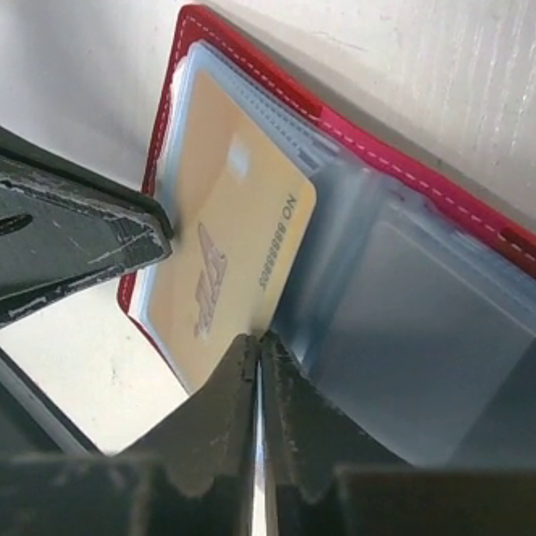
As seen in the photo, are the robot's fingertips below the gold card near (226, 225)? Yes.
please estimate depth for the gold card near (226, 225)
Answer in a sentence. I'd estimate 0.160 m.
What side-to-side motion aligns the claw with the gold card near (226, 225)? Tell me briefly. 0.009 m to the left, roughly.
